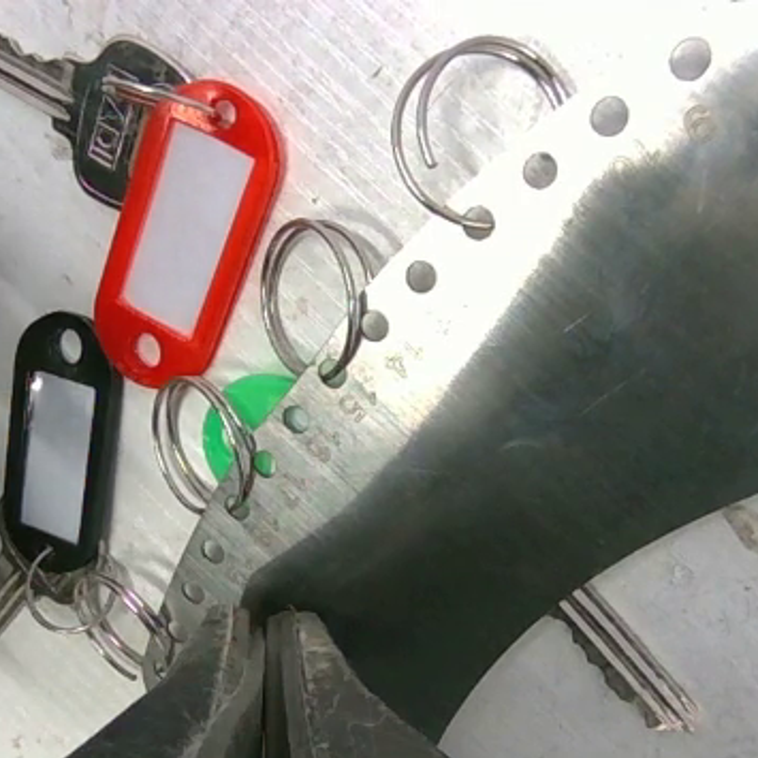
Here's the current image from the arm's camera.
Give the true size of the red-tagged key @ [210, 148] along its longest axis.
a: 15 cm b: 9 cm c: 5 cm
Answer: c: 5 cm
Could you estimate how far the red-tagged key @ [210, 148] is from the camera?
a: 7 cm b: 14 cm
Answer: b: 14 cm
